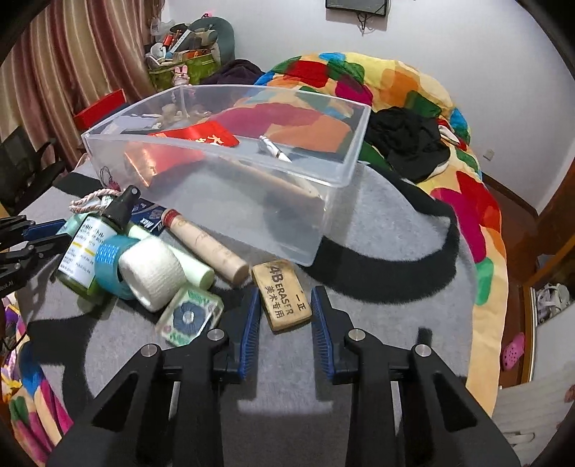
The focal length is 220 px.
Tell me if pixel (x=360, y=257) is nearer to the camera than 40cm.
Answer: Yes.
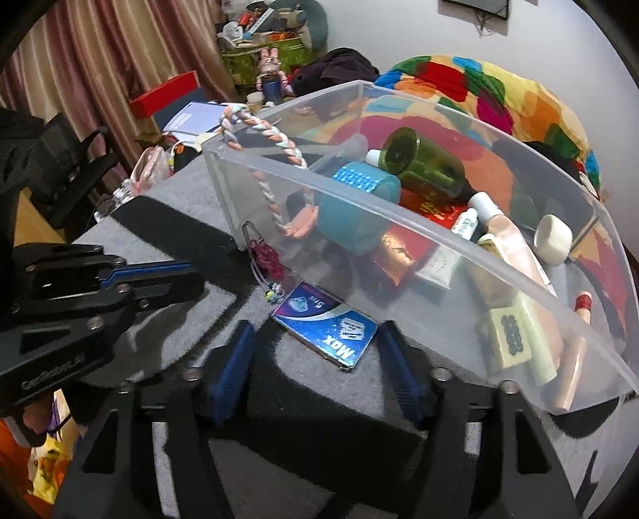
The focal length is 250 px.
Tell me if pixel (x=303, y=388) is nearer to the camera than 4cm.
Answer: No.
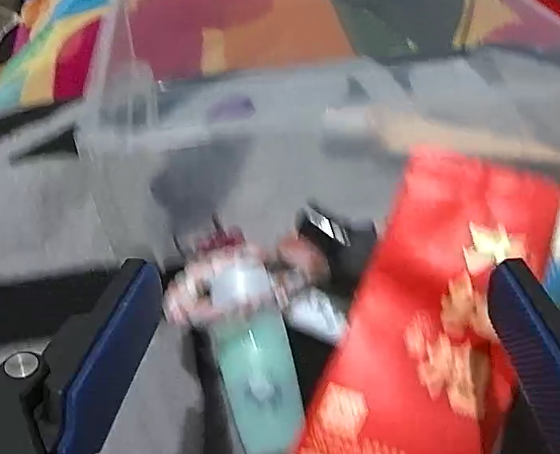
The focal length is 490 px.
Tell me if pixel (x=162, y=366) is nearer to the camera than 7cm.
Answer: No.
